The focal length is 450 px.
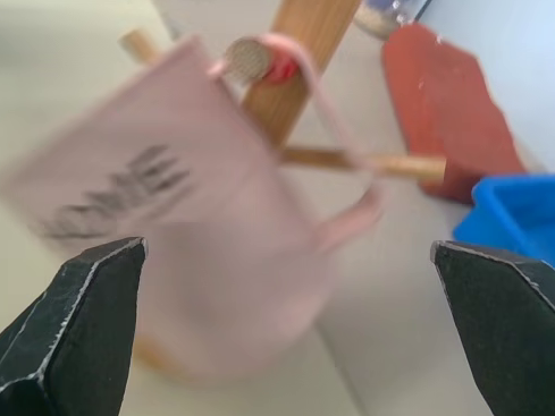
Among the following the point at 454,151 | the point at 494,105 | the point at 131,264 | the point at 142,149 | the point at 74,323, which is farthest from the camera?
the point at 494,105

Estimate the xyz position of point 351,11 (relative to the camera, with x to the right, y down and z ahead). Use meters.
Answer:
(0.023, -0.061, 0.140)

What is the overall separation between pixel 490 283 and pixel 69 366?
0.235ft

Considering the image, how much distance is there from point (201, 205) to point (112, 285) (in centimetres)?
9.4

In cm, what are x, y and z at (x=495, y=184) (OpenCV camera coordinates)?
(16.9, -1.9, 35.6)

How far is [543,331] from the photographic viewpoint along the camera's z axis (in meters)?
0.070

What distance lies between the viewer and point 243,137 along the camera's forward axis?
172 millimetres

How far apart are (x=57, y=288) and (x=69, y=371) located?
0.014m

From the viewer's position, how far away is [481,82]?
0.532 metres

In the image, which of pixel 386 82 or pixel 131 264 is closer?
pixel 131 264

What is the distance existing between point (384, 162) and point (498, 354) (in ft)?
0.355

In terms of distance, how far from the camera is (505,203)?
387 millimetres

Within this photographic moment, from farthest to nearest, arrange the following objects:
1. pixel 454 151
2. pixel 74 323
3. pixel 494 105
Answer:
pixel 494 105
pixel 454 151
pixel 74 323

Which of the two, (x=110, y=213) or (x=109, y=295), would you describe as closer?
(x=109, y=295)

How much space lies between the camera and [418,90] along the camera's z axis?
464 millimetres

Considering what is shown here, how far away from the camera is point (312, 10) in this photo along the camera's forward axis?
145mm

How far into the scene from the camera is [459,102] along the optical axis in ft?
1.563

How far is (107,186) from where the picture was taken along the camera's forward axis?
155 mm

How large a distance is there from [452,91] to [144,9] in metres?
0.328

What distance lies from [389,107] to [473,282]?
0.439 m

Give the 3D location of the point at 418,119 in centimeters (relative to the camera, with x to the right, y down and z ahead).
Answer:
(13.8, -8.7, 44.6)

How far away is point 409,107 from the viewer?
466 millimetres

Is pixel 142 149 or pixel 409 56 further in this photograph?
pixel 409 56
